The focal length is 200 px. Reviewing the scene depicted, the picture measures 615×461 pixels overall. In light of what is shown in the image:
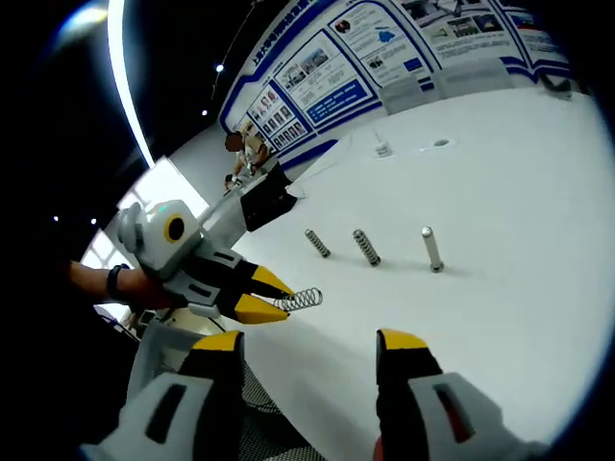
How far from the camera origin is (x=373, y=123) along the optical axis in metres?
0.978

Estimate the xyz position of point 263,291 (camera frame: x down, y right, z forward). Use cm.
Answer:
(5.4, -4.7, 19.5)

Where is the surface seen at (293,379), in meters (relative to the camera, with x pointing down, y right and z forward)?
(0.169, -0.021, 0.197)

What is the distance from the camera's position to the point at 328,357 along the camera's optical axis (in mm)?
199

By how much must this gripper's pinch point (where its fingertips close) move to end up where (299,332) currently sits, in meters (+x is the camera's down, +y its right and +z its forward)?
(0.067, -0.020, 0.128)

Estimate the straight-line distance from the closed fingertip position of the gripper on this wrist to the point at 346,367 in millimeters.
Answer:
95

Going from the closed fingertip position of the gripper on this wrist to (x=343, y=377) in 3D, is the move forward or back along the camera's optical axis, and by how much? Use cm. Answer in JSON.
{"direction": "forward", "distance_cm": 4.3}

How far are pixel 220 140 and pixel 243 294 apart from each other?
513.3cm

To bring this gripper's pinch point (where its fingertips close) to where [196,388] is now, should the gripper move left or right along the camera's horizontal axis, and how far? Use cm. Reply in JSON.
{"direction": "left", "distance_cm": 4.5}

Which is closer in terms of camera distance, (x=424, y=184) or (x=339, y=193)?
(x=424, y=184)

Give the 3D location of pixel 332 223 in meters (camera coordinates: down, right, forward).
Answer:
(-0.031, 0.046, 0.420)

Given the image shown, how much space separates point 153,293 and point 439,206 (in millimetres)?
400

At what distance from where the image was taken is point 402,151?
0.475m

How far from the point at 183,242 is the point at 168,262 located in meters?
0.026

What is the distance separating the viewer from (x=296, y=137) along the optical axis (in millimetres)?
3084

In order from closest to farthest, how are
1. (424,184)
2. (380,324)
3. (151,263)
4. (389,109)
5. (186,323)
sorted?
1. (151,263)
2. (380,324)
3. (424,184)
4. (389,109)
5. (186,323)

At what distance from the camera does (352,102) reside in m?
2.010

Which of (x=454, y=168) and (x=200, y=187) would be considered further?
(x=200, y=187)

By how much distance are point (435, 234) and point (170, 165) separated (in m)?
4.922

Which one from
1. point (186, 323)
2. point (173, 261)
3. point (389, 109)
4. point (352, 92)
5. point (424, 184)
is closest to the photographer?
point (173, 261)

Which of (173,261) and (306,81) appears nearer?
(173,261)

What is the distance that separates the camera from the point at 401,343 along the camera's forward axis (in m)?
0.083

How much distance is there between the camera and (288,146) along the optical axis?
335.6 centimetres

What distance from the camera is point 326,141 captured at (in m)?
2.806

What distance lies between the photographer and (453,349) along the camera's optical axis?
12.3 centimetres

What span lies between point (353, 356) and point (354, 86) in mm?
2514

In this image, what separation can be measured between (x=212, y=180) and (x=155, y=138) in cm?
176.6
